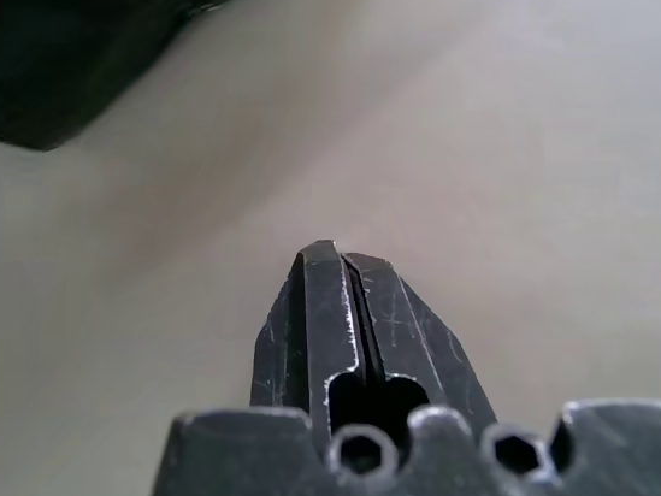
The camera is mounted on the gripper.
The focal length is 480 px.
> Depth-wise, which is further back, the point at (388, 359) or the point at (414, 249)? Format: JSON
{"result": "point at (414, 249)"}
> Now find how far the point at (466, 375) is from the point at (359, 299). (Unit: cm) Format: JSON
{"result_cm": 1.9}
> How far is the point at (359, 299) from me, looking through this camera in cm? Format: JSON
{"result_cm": 7.5}
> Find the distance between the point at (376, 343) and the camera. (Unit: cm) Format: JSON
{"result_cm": 6.7}
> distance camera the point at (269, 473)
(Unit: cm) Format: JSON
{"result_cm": 4.7}
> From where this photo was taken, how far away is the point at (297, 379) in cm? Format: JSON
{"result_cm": 6.1}
